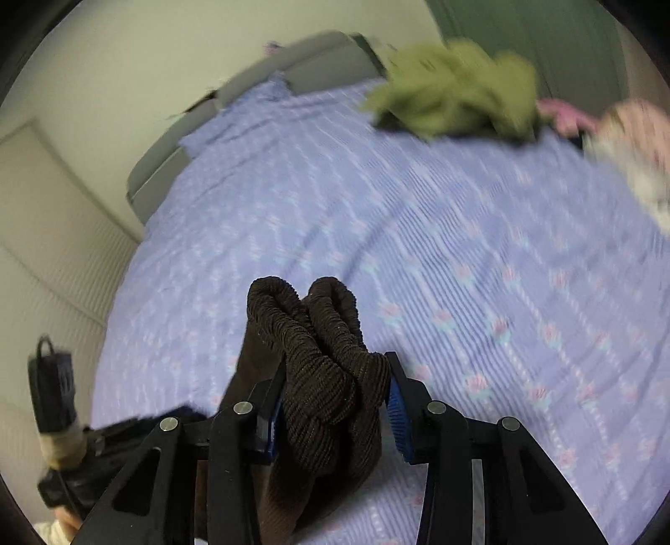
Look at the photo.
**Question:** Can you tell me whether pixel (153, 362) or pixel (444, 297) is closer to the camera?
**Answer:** pixel (444, 297)

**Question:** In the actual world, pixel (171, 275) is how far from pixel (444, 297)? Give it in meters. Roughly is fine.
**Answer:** 0.69 metres

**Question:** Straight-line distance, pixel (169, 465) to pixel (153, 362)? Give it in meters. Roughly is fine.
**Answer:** 0.54 metres

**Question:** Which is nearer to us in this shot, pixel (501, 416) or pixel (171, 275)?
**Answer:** pixel (501, 416)

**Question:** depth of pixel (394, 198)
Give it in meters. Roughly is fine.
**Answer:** 0.38 metres

